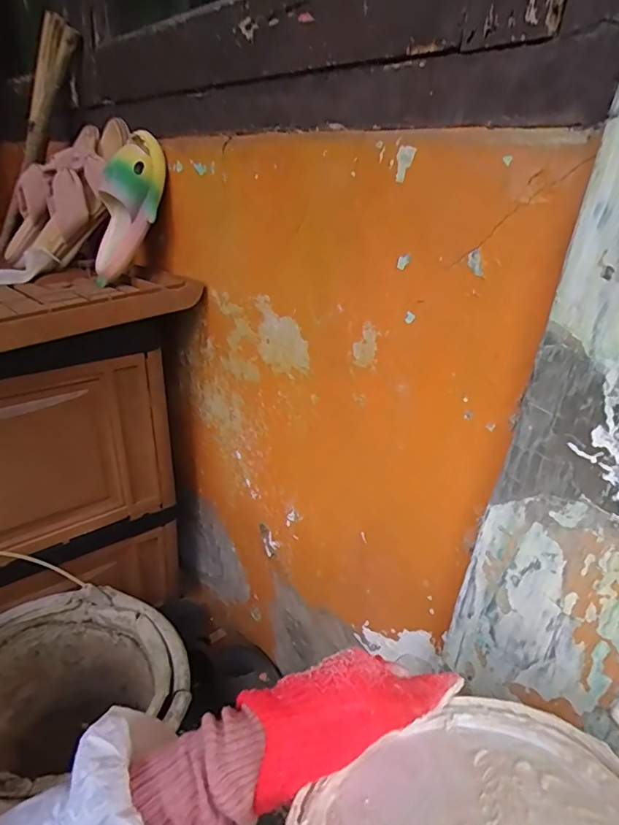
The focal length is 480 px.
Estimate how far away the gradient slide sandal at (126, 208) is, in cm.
65.7
